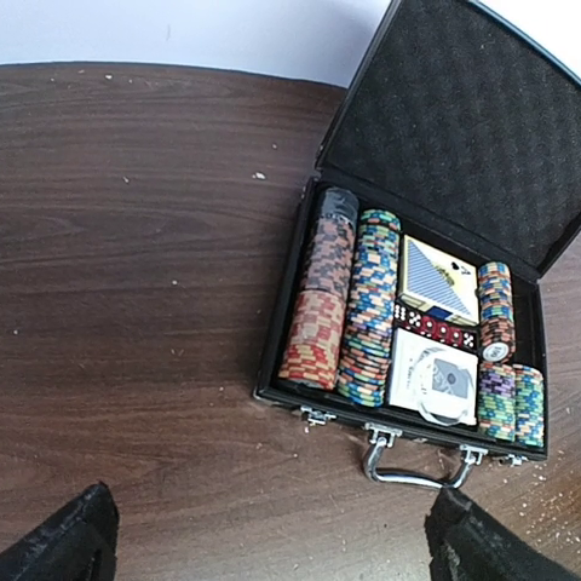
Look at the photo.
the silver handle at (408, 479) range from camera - 29.4 centimetres
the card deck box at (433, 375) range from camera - 31.1 centimetres
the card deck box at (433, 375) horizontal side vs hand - right
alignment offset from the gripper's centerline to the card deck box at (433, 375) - right by 13.2 centimetres; down by 9.6 centimetres
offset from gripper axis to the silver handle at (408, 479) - right by 11.0 centimetres; down by 16.4 centimetres
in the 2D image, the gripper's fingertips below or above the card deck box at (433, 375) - below
